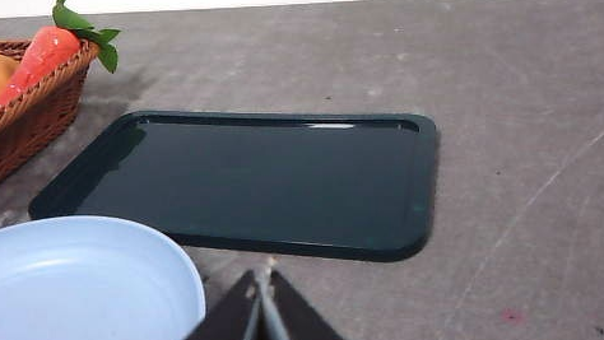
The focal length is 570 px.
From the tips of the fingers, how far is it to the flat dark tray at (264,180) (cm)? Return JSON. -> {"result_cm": 26.2}
